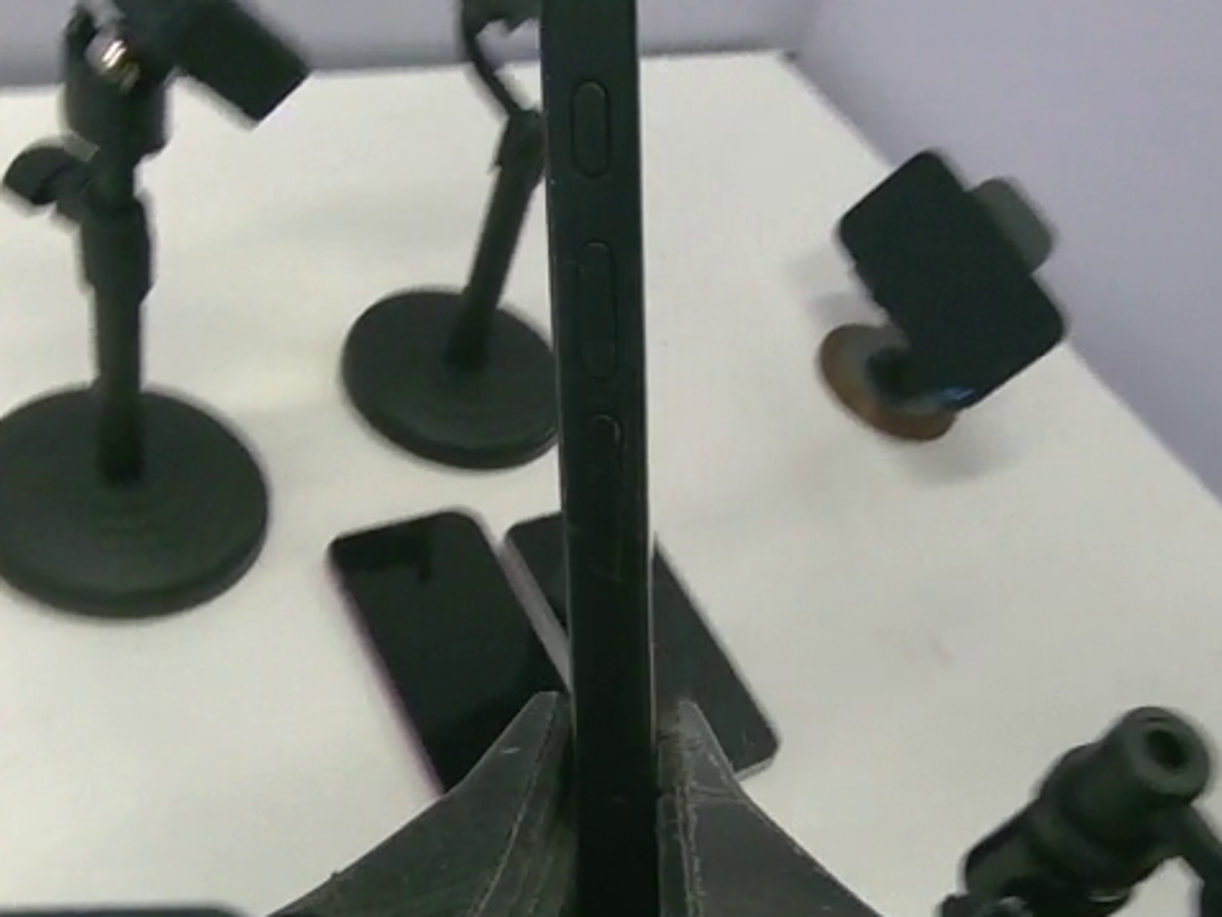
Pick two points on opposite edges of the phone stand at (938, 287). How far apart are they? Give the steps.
Real size ≈ 14.4 cm
Edges: (823, 378), (1033, 213)
Size in pixels = √((1033 − 823)² + (378 − 213)²) = 267 px
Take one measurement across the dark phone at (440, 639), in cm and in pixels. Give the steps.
Real size ≈ 6.5 cm
Edges: (382, 669), (518, 601)
Size in pixels = √((518 − 382)² + (669 − 601)²) = 152 px
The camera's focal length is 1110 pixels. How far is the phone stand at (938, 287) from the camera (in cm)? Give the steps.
Distance = focal length × real size ÷ size in pixels = 1110 × 14.4 ÷ 267 = 59.9 cm
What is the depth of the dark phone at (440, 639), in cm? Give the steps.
Distance = focal length × real size ÷ size in pixels = 1110 × 6.5 ÷ 152 = 47.5 cm
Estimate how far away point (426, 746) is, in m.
0.426
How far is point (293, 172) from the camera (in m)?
0.600
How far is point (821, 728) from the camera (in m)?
0.507
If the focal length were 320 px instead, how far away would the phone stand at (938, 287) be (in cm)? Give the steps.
Distance = focal length × real size ÷ size in pixels = 320 × 14.4 ÷ 267 = 17.3 cm
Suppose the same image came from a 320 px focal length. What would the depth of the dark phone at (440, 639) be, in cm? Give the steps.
Distance = focal length × real size ÷ size in pixels = 320 × 6.5 ÷ 152 = 13.7 cm
